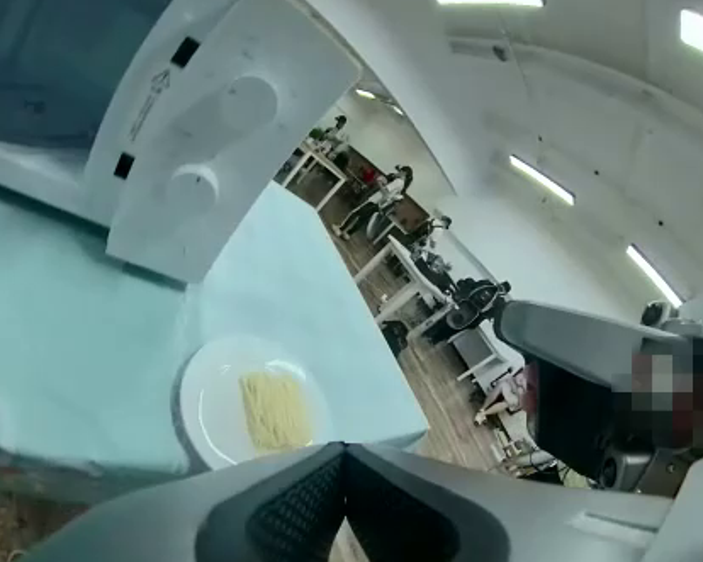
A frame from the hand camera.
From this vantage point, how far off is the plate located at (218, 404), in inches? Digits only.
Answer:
6.8
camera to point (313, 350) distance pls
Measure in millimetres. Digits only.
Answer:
327
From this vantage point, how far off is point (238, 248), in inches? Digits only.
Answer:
14.5
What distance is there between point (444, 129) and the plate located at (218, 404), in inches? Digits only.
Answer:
196.6
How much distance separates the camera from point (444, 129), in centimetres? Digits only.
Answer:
402.5
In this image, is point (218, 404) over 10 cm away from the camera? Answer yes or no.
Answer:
Yes.
